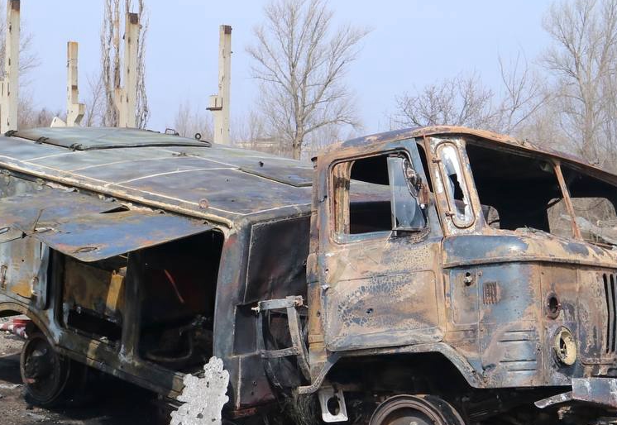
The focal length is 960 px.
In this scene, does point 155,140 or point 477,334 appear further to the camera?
point 155,140

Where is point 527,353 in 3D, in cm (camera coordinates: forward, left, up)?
(506, -116, -75)

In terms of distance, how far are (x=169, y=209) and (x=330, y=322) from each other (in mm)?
1706

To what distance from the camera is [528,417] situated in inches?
230

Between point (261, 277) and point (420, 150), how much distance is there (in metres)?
1.57

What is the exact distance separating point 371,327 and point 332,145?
1331 mm

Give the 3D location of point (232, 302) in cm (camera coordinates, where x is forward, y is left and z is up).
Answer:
(653, 51, -61)

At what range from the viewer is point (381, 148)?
5.93 metres

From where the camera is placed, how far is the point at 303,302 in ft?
21.2

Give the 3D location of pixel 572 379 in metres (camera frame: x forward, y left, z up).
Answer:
(4.98, -1.39, -0.88)

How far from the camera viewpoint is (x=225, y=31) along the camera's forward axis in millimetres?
18014

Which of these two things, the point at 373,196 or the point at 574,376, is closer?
the point at 574,376

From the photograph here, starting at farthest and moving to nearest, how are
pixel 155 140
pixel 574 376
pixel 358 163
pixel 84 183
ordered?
pixel 155 140 > pixel 84 183 > pixel 358 163 > pixel 574 376

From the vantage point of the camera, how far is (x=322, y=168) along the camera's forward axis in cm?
632

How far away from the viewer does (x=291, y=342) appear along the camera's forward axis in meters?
6.74

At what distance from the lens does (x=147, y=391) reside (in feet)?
29.4

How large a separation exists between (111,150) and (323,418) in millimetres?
3865

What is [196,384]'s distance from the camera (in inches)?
252

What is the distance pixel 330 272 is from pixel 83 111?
12167mm

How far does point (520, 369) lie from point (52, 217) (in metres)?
3.68

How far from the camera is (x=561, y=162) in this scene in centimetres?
627

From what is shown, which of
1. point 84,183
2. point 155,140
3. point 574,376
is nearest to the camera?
point 574,376

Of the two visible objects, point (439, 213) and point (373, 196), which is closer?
point (439, 213)
